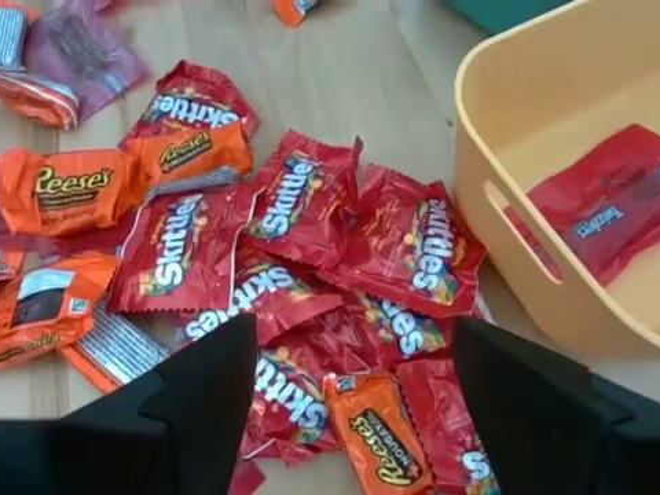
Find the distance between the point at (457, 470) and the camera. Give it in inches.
7.0 inches

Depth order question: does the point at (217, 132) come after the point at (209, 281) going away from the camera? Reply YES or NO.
YES

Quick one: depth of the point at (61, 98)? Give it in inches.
10.9 inches

